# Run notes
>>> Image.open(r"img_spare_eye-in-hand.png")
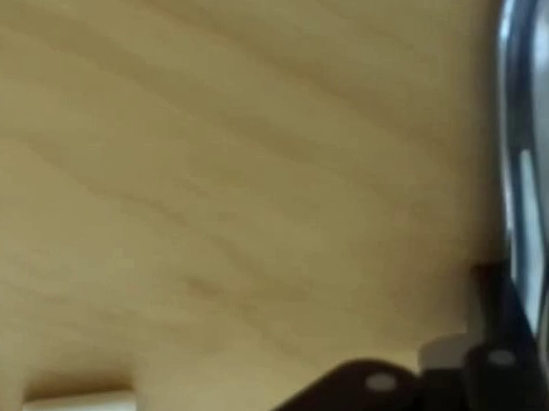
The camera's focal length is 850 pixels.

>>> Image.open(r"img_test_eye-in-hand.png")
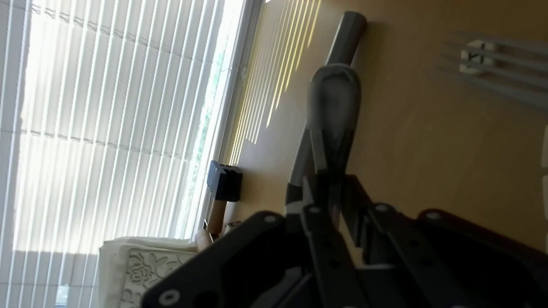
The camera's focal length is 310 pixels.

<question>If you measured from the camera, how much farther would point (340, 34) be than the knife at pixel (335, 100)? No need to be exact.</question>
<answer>Just about 12 cm.</answer>
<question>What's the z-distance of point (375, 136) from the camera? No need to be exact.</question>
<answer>The camera is 24 cm from point (375, 136).</answer>
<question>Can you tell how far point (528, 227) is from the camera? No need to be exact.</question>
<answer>14 cm from the camera.</answer>
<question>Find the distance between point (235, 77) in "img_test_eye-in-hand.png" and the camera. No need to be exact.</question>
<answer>That's 64 cm.</answer>
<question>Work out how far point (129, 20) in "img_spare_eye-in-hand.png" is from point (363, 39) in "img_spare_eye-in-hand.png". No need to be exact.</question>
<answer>The distance is about 4 cm.</answer>
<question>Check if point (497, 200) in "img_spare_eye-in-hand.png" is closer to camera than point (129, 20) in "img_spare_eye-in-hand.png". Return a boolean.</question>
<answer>False</answer>
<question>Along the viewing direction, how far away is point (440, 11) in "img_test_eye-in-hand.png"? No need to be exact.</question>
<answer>It's 20 cm away.</answer>
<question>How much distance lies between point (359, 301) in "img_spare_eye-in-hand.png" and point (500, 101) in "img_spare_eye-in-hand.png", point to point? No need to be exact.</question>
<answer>I get 5 cm.</answer>
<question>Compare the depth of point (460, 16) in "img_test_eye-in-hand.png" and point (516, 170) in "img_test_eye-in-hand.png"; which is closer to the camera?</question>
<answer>Point (516, 170) in "img_test_eye-in-hand.png".</answer>
